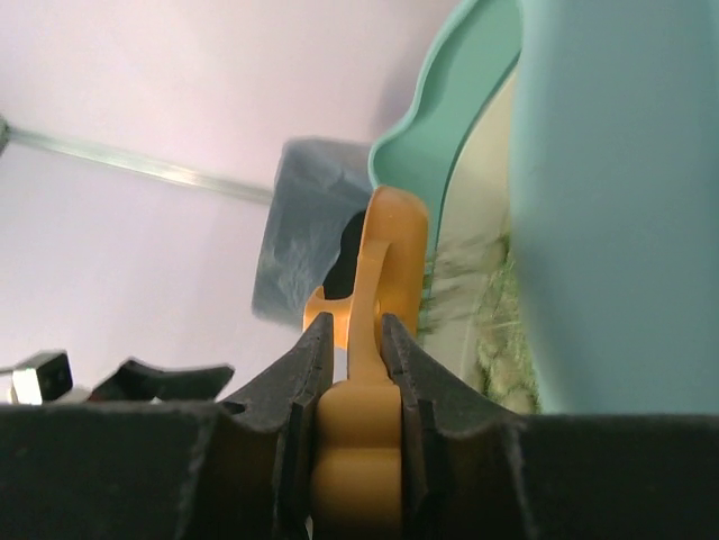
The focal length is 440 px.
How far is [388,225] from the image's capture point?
0.21m

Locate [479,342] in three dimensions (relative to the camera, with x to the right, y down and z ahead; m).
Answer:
(0.113, 0.070, 0.427)

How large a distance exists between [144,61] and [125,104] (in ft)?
0.49

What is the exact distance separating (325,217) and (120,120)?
2.105ft

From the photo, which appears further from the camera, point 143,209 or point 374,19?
point 143,209

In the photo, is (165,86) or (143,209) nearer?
(165,86)

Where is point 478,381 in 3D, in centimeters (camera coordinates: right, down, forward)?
(10.7, 10.4, 41.0)

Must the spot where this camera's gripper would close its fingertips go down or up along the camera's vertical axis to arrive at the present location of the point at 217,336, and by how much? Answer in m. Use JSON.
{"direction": "down", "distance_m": 0.129}

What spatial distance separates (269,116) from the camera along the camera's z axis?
2.687 feet

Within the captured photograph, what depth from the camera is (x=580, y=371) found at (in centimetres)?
13.2

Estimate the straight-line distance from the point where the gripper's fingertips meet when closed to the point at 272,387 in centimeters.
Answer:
6.7

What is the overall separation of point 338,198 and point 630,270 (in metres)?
0.41

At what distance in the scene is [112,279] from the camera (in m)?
0.94

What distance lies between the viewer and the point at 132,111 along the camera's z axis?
86.3cm

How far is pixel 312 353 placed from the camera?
10.4cm

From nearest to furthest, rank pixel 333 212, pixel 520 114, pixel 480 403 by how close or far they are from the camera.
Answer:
pixel 480 403
pixel 520 114
pixel 333 212

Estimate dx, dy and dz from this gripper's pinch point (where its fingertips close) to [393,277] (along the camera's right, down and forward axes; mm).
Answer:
(16, -14, 49)

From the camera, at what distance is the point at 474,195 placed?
0.47m

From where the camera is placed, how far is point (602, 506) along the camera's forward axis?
0.03 meters

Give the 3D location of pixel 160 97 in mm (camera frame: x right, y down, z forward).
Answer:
(-378, -321, 811)

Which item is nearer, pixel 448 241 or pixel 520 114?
pixel 520 114

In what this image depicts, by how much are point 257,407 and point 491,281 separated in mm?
399

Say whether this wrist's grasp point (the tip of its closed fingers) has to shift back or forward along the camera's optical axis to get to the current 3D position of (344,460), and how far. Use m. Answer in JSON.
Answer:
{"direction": "back", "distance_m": 0.073}

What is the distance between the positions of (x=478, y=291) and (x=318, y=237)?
0.19 m

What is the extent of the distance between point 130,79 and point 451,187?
64.7 cm

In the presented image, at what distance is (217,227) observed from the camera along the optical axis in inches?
40.76

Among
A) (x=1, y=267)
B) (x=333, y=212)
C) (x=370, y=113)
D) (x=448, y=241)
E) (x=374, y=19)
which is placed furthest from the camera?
(x=1, y=267)
